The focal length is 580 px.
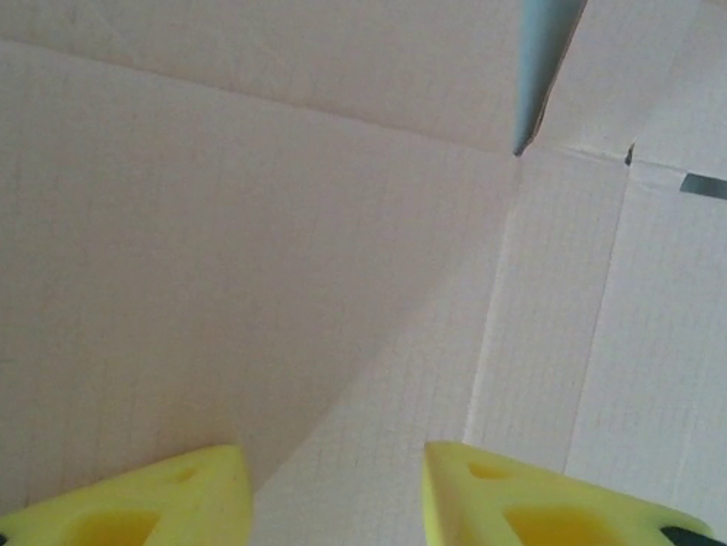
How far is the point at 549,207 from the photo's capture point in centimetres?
12.3

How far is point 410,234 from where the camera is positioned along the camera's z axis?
10.5 centimetres

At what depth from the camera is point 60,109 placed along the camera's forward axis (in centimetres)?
6.8

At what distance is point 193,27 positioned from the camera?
7.5cm

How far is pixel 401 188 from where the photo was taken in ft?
0.334

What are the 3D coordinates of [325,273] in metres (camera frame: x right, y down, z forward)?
(-0.006, 0.000, 0.096)

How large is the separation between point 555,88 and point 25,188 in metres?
0.095

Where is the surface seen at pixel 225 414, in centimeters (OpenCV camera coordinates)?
(-2.2, 2.2, 9.0)

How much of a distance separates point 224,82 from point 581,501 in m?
0.072

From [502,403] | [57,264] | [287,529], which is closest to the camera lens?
[57,264]

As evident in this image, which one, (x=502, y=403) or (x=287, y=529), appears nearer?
(x=287, y=529)

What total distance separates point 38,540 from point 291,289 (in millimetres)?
48

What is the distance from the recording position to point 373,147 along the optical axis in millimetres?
96

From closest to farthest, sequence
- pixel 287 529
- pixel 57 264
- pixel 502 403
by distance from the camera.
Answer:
1. pixel 57 264
2. pixel 287 529
3. pixel 502 403

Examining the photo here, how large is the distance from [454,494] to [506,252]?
6.0 cm

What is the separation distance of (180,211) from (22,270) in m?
0.022

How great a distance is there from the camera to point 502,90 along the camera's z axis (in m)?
0.111

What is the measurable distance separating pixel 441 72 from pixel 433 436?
7.1 centimetres

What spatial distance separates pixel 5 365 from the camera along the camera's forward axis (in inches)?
2.76

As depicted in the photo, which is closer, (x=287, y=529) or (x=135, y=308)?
(x=135, y=308)

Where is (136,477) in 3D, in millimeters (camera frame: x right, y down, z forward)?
(-30, 28, 76)

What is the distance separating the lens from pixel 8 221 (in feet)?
0.219
